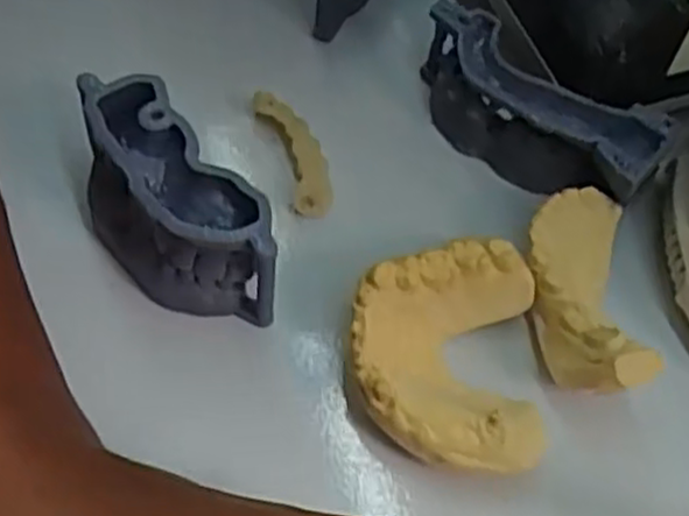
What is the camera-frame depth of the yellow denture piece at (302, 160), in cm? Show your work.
Opposite edges: (268, 91), (320, 217)
Actual size across the line of sight ≈ 4.4 cm
Size in the image = √((320 − 268)² + (217 − 91)²) = 136 px
Focal length ≈ 860 px
Depth = focal length × actual size / size in the image = 860 × 4.4 / 136 = 27.8 cm
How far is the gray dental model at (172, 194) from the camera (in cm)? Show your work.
Opposite edges: (77, 89), (272, 306)
Actual size across the line of sight ≈ 8.3 cm
Size in the image = √((272 − 77)² + (306 − 89)²) = 292 px
Depth = focal length × actual size / size in the image = 860 × 8.3 / 292 = 24.4 cm
